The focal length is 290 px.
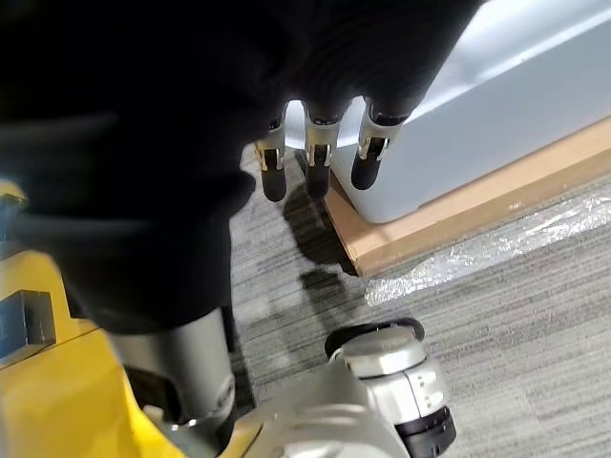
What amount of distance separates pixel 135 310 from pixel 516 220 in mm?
616

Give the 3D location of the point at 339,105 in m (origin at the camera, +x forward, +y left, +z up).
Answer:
(0.084, -0.012, 0.039)

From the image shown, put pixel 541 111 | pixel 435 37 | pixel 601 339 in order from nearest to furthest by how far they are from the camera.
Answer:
pixel 435 37
pixel 541 111
pixel 601 339

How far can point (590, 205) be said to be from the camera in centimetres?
48.8

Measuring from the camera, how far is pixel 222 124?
0.173 ft

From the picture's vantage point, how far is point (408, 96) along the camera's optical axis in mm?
82

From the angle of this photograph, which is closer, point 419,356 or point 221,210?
point 221,210

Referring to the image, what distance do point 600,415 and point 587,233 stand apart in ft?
0.949

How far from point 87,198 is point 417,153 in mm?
252

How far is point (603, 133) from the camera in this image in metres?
0.330

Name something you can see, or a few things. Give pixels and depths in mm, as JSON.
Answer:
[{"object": "grey box", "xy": [477, 135], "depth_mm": 243}]

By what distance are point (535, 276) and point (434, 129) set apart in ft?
1.394

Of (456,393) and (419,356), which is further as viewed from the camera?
(456,393)

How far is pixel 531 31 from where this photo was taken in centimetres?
15.8

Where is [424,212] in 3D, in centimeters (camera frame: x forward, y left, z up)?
(35.1, -15.4, 3.4)

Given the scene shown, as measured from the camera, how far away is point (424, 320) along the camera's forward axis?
0.514 m

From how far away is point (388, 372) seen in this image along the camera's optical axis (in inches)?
10.98

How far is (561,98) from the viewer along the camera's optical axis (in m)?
0.228
